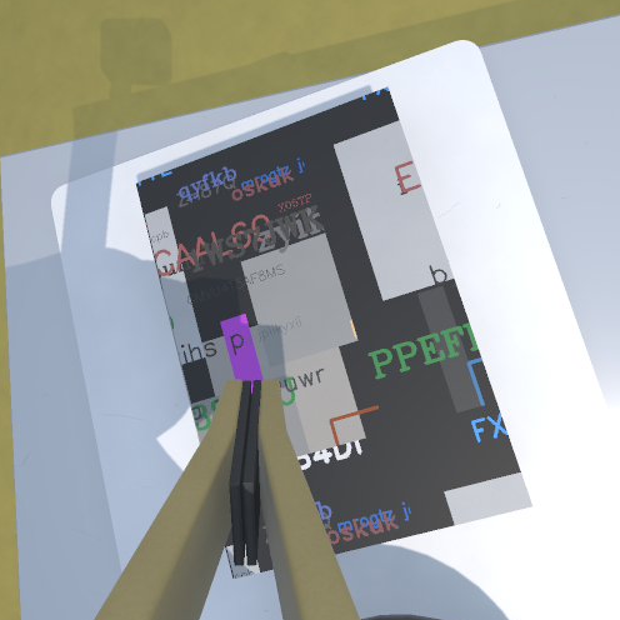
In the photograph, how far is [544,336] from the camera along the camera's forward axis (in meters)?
0.24

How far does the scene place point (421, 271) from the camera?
9.01 inches

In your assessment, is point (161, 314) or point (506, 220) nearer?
point (506, 220)

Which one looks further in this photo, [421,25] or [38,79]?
[38,79]

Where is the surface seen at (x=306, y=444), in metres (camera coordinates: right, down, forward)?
(-0.001, 0.054, 0.231)

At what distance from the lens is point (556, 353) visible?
0.783 feet

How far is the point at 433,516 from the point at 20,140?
139.1cm

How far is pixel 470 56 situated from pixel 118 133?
0.18 m

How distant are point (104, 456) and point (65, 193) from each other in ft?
0.45

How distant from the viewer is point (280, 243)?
242 millimetres

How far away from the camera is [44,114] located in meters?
1.30

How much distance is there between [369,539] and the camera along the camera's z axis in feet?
0.73

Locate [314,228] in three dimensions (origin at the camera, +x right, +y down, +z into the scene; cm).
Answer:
(0.2, -3.5, 24.0)

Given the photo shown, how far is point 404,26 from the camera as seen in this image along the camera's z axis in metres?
1.15

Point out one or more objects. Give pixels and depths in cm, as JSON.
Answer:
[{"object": "book", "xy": [335, 321], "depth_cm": 23.4}]

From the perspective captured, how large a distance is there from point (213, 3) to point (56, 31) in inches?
15.41

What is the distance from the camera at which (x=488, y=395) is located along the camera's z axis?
8.62 inches

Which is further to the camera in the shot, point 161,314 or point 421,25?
point 421,25
